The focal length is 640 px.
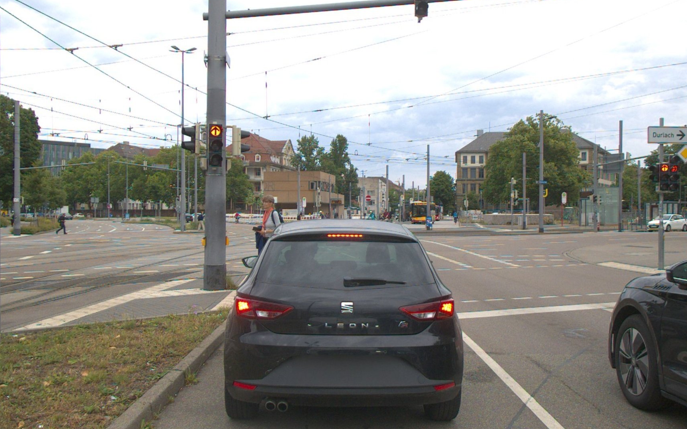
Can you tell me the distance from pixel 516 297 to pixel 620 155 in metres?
44.5

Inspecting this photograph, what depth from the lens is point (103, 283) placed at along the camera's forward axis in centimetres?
1494

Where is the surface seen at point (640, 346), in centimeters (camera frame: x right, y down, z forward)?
(245, 104, 531)

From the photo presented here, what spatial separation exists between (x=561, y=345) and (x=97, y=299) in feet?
26.8

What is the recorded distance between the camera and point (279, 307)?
170 inches

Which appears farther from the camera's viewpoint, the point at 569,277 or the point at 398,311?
the point at 569,277

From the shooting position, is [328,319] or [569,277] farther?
[569,277]

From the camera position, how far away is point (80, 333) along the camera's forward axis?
25.0 feet

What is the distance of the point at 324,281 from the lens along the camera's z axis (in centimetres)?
428

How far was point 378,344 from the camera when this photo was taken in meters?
4.02

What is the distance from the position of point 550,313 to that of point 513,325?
1.50 meters

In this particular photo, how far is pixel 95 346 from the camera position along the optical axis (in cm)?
681

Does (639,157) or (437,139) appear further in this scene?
(639,157)

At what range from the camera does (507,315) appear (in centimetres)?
1021

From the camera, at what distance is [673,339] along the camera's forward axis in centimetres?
476

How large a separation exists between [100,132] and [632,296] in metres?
31.3

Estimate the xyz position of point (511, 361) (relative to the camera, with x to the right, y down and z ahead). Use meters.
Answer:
(1.81, 1.51, 6.98)

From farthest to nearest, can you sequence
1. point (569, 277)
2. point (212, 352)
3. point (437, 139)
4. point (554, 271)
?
point (437, 139)
point (554, 271)
point (569, 277)
point (212, 352)

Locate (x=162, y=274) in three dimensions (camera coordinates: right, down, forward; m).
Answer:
(-4.88, 1.53, 17.38)

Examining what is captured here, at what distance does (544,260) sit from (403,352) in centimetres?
2072

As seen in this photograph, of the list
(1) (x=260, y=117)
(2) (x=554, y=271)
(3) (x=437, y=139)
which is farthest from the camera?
(3) (x=437, y=139)

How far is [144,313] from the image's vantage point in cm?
1001

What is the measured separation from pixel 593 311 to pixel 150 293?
26.7 ft
